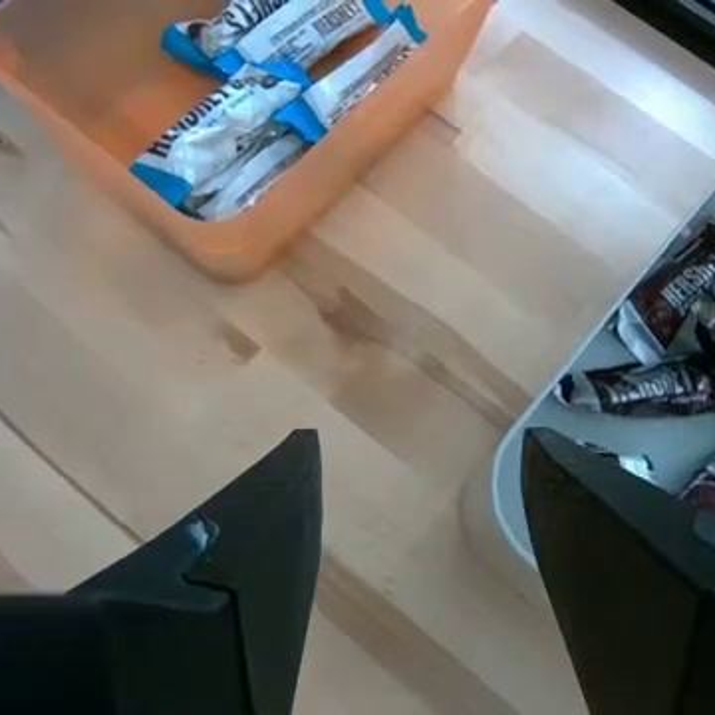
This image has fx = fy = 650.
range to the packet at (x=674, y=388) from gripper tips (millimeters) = 184
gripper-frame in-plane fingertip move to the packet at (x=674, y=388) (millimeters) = right: 108, then down: 48
